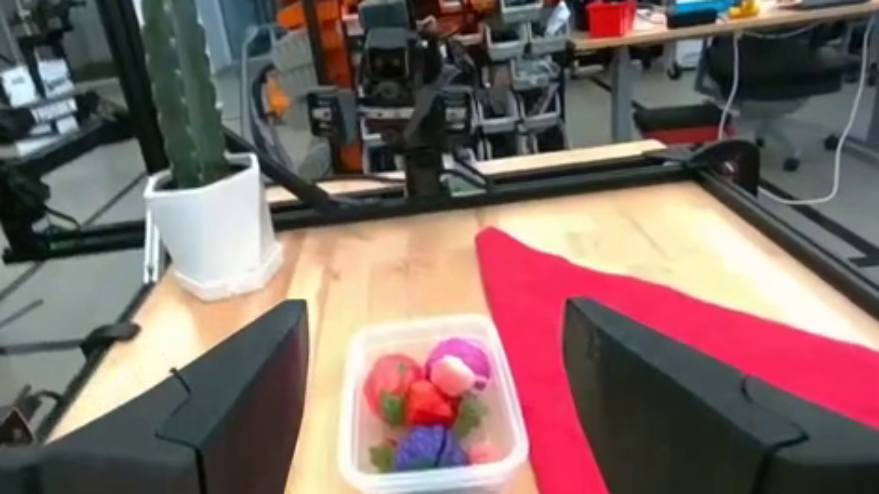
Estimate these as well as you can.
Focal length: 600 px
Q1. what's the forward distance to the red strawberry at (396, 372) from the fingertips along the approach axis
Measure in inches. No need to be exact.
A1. Around 12 in to go.

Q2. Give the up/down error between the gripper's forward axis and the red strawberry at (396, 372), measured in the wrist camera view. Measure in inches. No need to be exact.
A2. The red strawberry at (396, 372) is 9 in down.

